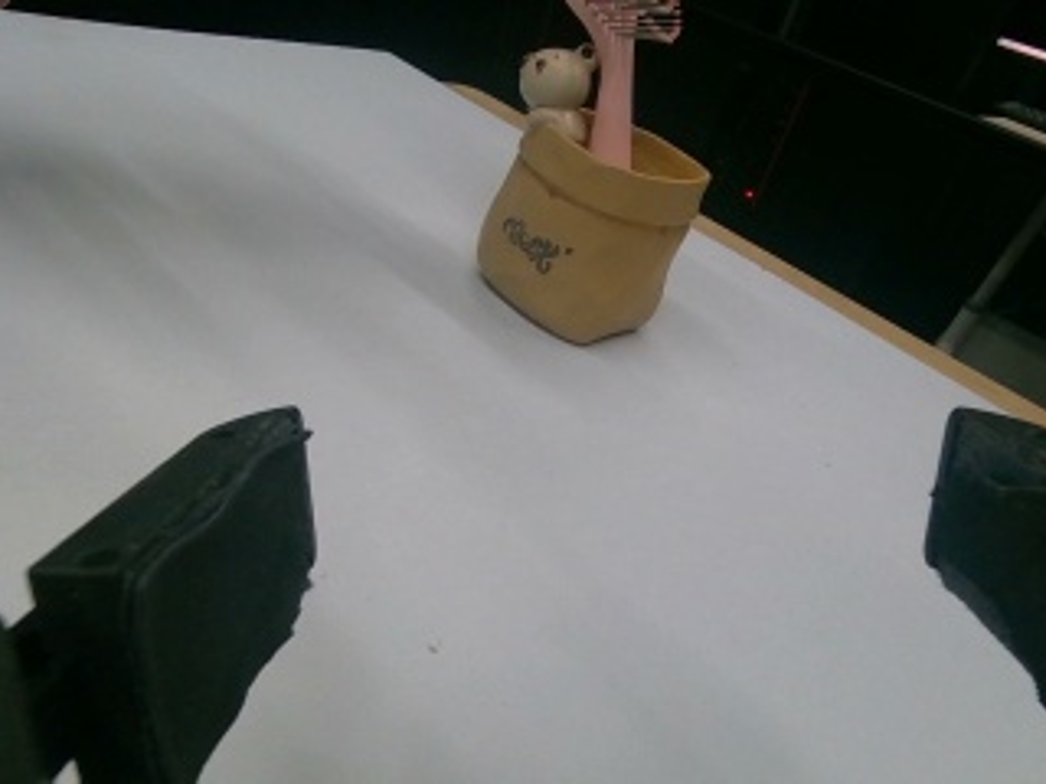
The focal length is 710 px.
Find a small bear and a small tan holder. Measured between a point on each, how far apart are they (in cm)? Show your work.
Small bear: pixel (554, 73), depth ≈ 26.7 cm
Small tan holder: pixel (590, 220), depth ≈ 27.2 cm
Difference across the image ≈ 5.6 cm
Depth difference = 27.2 − 26.7 = 0.5 cm
Distance = √(difference across the image² + depth difference²) = √(5.6² + 0.5²) = 5.6 cm
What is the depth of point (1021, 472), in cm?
7.6
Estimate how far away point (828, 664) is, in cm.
19.7
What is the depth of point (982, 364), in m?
1.577
